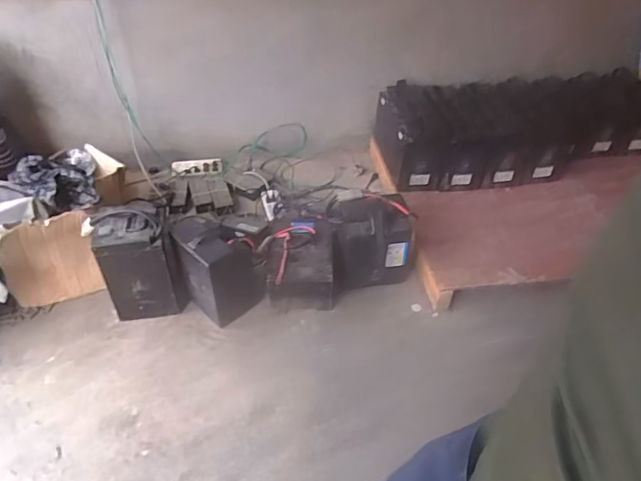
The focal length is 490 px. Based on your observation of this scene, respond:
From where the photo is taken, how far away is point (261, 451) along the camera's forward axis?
1.30m

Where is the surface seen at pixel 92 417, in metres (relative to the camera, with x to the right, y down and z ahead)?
(-0.630, 0.489, 1.339)

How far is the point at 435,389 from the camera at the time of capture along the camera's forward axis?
1463 millimetres

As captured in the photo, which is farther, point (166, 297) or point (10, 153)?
point (10, 153)

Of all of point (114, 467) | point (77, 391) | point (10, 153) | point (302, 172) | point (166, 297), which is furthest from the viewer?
point (302, 172)

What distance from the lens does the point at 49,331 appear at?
60.15 inches

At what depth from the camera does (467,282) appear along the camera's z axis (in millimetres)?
1616

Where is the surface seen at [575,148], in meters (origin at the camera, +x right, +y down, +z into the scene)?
(1.080, -0.390, 2.051)

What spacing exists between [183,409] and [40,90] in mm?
1333

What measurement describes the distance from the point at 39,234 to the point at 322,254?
855mm

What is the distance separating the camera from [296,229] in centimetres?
167.0

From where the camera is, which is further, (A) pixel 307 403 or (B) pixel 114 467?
(A) pixel 307 403

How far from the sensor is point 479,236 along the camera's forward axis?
5.935 feet

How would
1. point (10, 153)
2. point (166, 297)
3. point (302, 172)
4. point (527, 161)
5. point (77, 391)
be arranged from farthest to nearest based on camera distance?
1. point (302, 172)
2. point (527, 161)
3. point (10, 153)
4. point (166, 297)
5. point (77, 391)

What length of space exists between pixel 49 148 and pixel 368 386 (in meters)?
1.64

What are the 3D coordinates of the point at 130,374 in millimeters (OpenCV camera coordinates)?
(-563, 397, 1438)

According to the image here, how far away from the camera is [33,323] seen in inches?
60.50

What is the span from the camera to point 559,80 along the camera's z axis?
2150mm

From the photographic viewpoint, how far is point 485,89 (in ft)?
6.78

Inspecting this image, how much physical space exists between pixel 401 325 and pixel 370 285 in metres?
0.18

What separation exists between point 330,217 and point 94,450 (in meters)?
0.99

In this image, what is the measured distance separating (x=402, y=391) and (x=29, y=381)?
1088 mm

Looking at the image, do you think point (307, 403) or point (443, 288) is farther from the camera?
point (443, 288)
